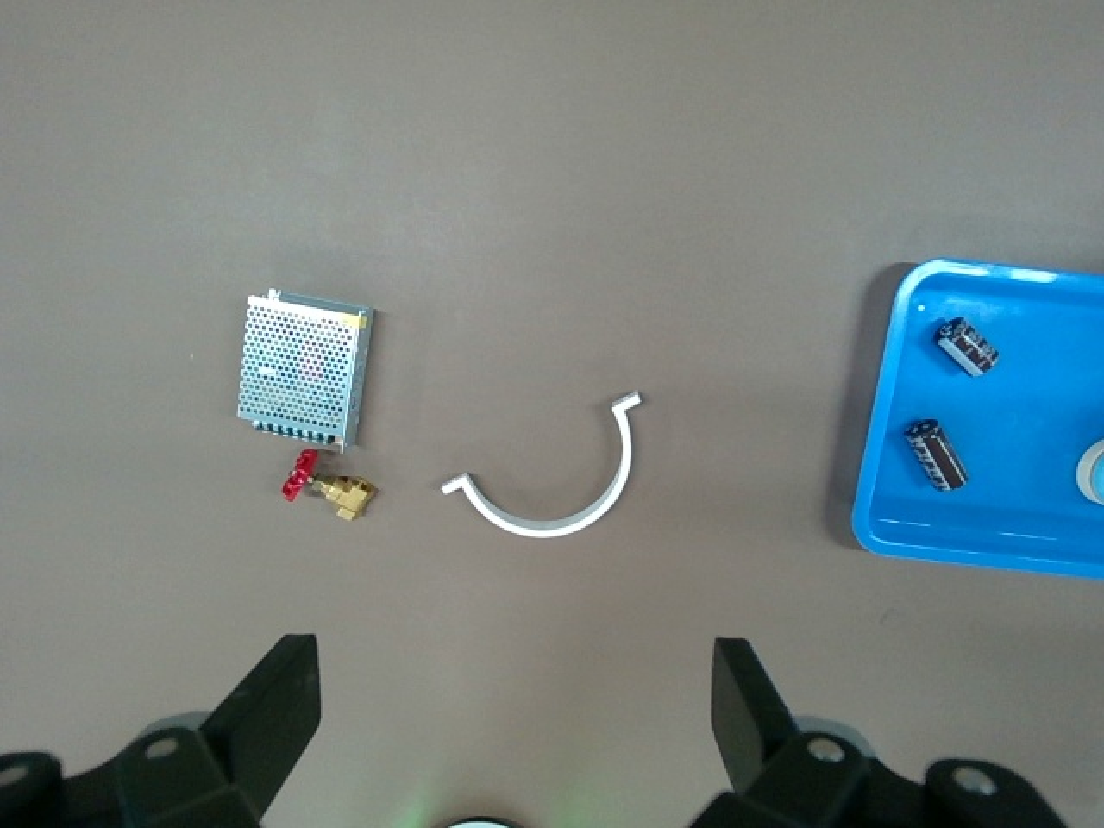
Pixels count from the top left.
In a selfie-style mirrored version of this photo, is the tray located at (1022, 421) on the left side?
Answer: Yes.
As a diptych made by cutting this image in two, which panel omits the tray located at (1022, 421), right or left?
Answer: Left.
